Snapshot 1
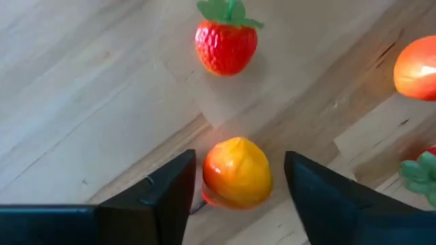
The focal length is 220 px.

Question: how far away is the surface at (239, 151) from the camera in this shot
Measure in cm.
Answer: Approx. 9.1 cm

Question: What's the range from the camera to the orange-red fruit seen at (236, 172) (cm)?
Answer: Approx. 8.8 cm

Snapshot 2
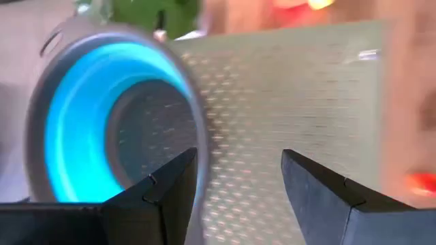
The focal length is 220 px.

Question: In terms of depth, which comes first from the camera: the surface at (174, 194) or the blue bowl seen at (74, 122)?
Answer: The surface at (174, 194)

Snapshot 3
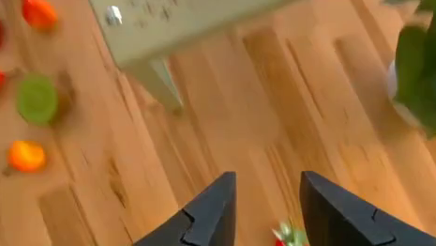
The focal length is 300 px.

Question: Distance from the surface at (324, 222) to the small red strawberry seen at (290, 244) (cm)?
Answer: Approx. 23.8 cm

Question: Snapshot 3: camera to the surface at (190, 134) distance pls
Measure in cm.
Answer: Approx. 32.4 cm

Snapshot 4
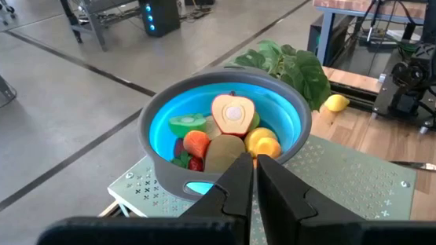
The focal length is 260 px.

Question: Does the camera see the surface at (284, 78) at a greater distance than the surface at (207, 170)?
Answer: Yes

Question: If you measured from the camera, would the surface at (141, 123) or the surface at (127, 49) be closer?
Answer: The surface at (141, 123)

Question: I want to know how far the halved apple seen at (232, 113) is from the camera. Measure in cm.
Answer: Approx. 32.6 cm

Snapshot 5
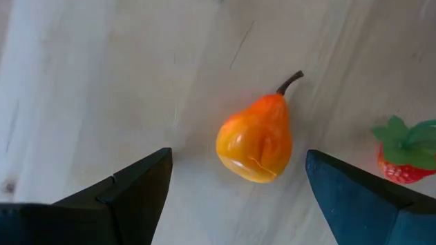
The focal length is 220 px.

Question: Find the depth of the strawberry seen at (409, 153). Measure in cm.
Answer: Approx. 9.3 cm

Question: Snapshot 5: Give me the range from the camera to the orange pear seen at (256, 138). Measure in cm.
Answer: Approx. 8.1 cm

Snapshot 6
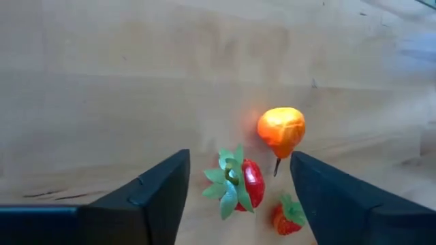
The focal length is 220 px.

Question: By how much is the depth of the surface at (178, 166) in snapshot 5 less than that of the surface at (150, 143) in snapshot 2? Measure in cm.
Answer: 13.3 cm

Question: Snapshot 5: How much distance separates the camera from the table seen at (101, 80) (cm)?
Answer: Approx. 10.6 cm

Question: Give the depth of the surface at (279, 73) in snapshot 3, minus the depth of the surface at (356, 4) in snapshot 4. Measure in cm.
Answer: -109.6 cm

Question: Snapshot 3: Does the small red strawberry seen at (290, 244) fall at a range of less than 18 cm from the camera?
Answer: No

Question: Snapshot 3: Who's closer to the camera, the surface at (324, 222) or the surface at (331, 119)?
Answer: The surface at (324, 222)

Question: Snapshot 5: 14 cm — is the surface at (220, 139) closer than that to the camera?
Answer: Yes

